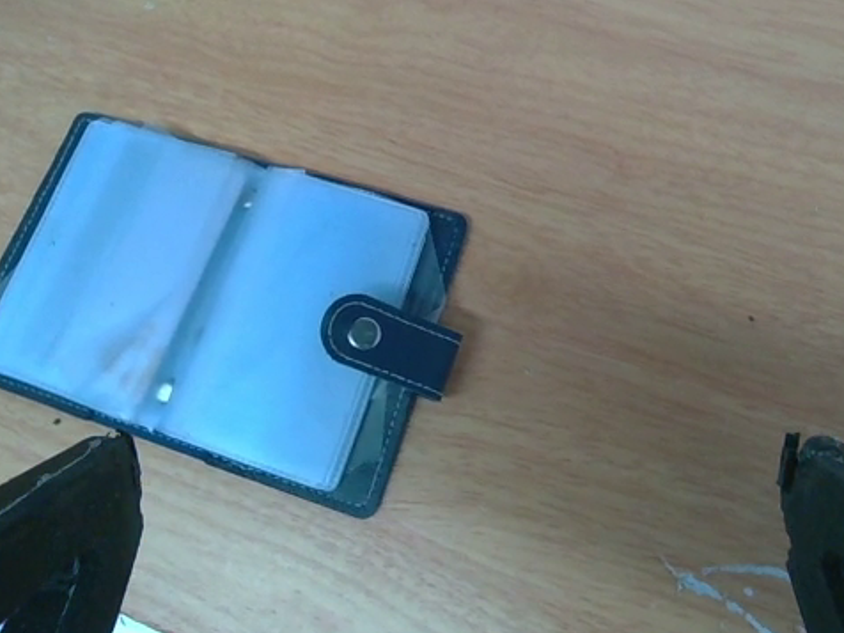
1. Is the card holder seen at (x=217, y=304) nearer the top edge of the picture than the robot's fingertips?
Yes
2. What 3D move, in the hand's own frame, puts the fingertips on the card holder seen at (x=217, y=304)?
8.1 centimetres left; 5.2 centimetres down; 12.7 centimetres forward
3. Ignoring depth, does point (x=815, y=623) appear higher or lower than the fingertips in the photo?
Lower
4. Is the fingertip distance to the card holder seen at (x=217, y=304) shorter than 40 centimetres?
Yes
